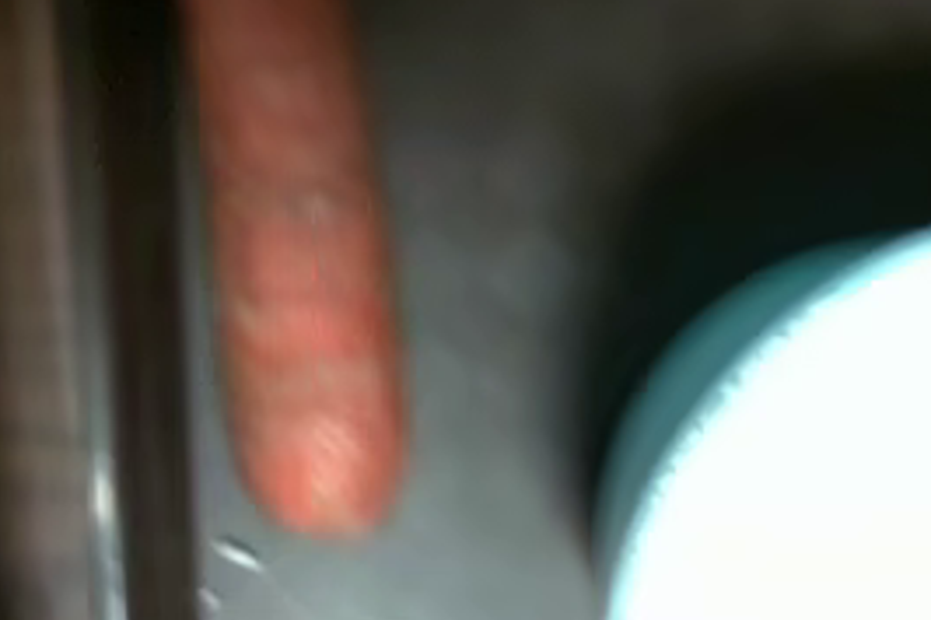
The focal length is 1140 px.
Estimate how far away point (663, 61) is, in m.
0.182
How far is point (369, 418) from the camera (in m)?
0.161
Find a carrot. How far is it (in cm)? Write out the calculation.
Position in the image: (295, 197)
Edge pixels: (206, 134), (362, 116)
Size in the image = √((362 − 206)² + (134 − 116)²) = 157 px
Real size ≈ 2.1 cm
Depth = focal length × real size / size in the image = 1140 × 2.1 / 157 = 15.2 cm
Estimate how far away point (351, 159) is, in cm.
15.7
